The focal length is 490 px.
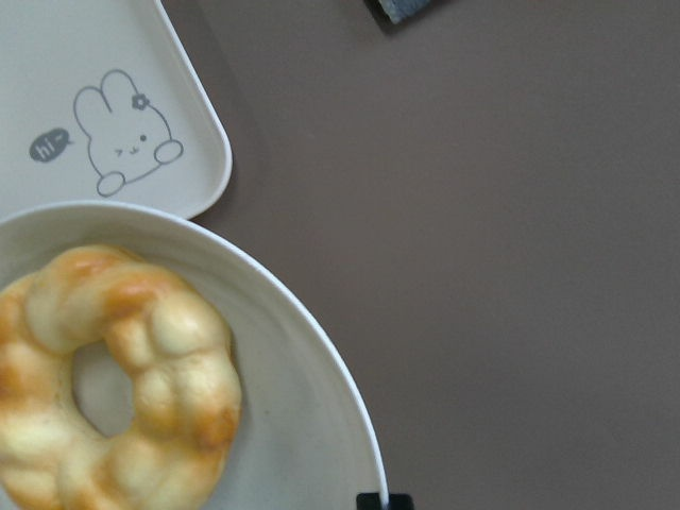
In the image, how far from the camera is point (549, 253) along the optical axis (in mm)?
275

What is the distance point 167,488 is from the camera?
15.8cm

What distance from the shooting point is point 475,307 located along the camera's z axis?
28.2cm

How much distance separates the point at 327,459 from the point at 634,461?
8.14 inches

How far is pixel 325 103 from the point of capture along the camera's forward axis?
0.920 ft

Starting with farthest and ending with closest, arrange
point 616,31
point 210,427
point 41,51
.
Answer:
point 41,51 → point 616,31 → point 210,427

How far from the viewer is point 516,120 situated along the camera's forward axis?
27.0cm

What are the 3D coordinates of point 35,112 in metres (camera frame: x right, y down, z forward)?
(-0.185, -0.085, 0.296)

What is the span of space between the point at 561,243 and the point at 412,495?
0.172 metres

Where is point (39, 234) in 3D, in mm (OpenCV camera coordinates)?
(-110, -7, 179)

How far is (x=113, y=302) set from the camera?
160 mm

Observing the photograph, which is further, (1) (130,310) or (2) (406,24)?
(2) (406,24)

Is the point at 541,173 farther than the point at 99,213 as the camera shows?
Yes

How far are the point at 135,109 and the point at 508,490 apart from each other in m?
0.314

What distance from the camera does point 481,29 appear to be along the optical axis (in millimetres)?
268

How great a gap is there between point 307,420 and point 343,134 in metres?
0.166

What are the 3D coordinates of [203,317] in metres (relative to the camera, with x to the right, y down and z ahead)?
(-0.046, 0.021, 0.165)

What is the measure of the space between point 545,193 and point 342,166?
0.114m

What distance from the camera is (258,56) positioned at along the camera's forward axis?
28.2 cm

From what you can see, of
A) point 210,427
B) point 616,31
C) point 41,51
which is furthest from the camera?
point 41,51

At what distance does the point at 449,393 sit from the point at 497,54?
0.193 m

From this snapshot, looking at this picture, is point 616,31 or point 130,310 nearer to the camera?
point 130,310

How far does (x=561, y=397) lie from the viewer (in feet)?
0.923
